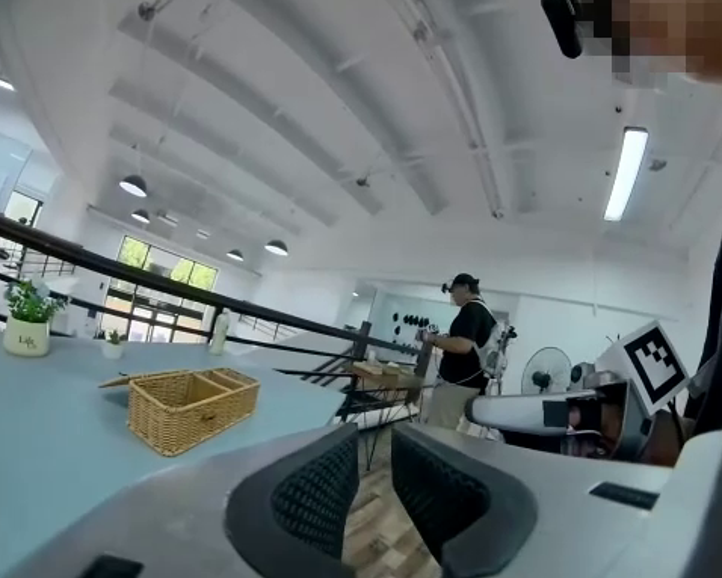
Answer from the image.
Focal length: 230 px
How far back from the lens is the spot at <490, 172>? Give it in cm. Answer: 248.5
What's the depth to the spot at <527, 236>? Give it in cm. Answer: 291.3
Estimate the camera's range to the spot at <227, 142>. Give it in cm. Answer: 369.2
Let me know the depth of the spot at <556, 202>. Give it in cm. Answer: 252.6
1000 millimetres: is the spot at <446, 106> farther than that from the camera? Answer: Yep
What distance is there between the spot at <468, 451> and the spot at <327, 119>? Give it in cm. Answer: 385.5
